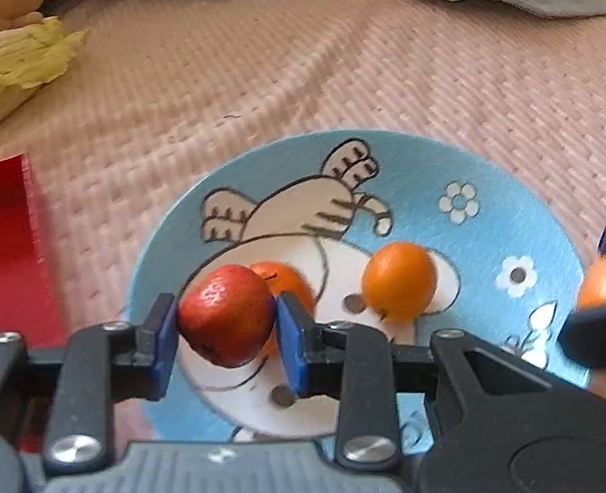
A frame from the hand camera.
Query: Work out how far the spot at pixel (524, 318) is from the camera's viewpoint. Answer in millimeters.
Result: around 218 millimeters
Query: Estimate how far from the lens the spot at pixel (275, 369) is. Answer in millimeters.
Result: around 211 millimeters
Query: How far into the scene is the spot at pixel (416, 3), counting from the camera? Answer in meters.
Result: around 0.406 meters
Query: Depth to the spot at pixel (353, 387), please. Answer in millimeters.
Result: around 85 millimeters
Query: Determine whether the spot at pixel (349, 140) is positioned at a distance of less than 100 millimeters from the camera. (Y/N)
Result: N
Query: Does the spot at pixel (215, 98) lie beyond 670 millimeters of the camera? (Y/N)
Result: N
